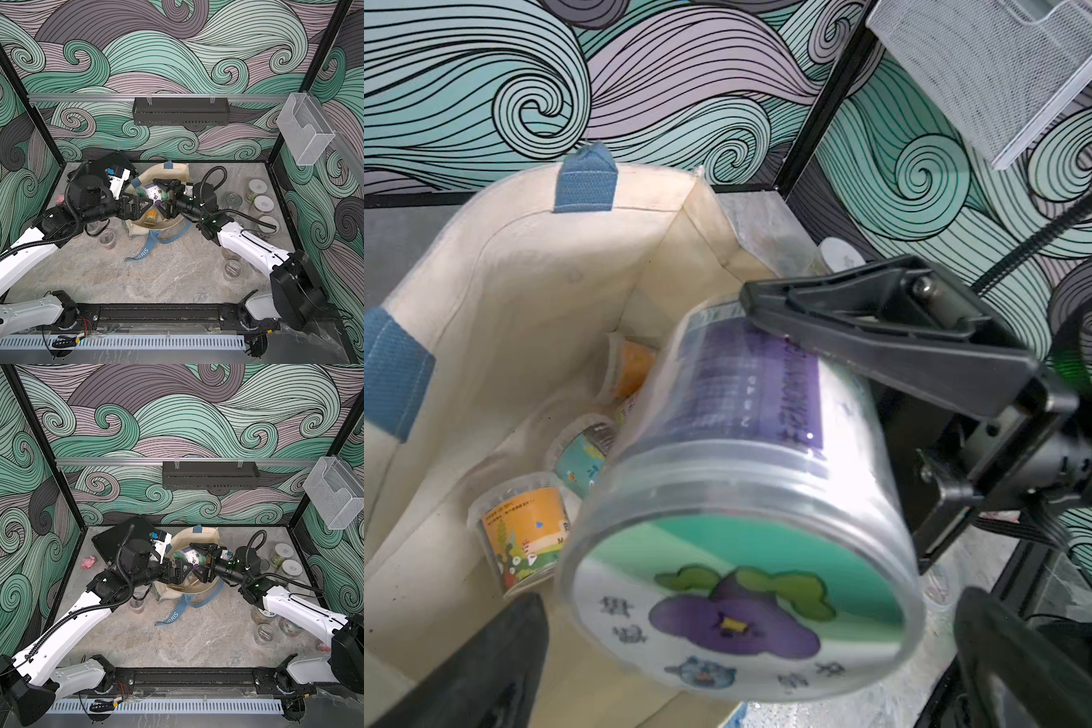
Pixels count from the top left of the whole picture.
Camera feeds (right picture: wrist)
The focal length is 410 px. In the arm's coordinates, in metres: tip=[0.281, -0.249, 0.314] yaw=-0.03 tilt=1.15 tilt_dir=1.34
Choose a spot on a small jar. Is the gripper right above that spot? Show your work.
Small jar: at (523, 529)
Going straight down, the gripper lands at: (588, 664)
Offset right in the picture ≈ -0.070 m
Offset up in the picture ≈ 0.079 m
Picture right, in the arm's axes = (cos(yaw), sin(yaw)) = (cos(-0.03), sin(-0.03)) = (1.000, -0.030)
Picture up, in the arm's axes = (-sin(yaw), cos(yaw)) = (0.030, 1.000)
Move = offset right * picture right + offset up * picture up = -0.070 * (1.000, -0.030) + 0.079 * (0.030, 1.000) = (-0.068, 0.081) m
Goal = tip + move = (0.281, -0.249) + (-0.068, 0.081) = (0.213, -0.168) m
Distance to move = sqrt((-0.068)^2 + 0.081^2) = 0.106 m
Lined up (within 0.02 m)? 0.106 >= 0.02, so no
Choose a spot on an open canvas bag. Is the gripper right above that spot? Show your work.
Open canvas bag: at (479, 295)
Going straight down, the gripper lands at: (588, 664)
Offset right in the picture ≈ -0.115 m
Offset up in the picture ≈ 0.149 m
Picture right, in the arm's axes = (cos(yaw), sin(yaw)) = (cos(-0.03), sin(-0.03)) = (1.000, -0.030)
Picture up, in the arm's axes = (-sin(yaw), cos(yaw)) = (0.030, 1.000)
Move = offset right * picture right + offset up * picture up = -0.115 * (1.000, -0.030) + 0.149 * (0.030, 1.000) = (-0.111, 0.152) m
Goal = tip + move = (0.281, -0.249) + (-0.111, 0.152) = (0.170, -0.097) m
Distance to move = sqrt((-0.111)^2 + 0.152^2) = 0.188 m
Lined up (within 0.02 m)? 0.188 >= 0.02, so no
